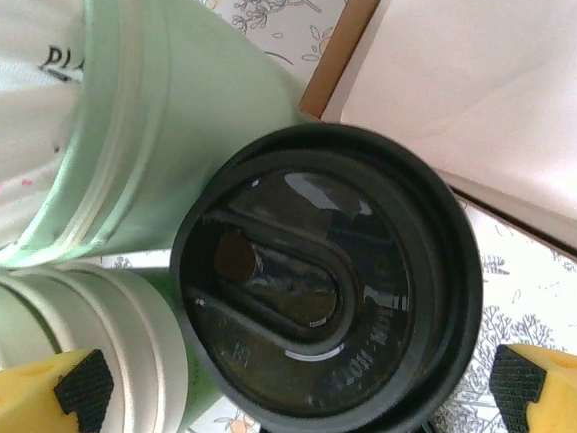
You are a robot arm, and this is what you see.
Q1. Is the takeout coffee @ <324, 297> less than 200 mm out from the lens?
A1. yes

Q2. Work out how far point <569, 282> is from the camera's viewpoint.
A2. 172 mm

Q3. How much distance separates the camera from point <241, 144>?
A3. 132 mm

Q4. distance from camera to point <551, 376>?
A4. 73 mm

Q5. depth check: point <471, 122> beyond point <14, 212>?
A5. yes

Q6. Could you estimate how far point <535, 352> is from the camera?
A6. 82 mm

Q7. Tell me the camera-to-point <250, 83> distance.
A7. 136 mm

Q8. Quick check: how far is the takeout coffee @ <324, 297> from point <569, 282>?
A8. 141 mm

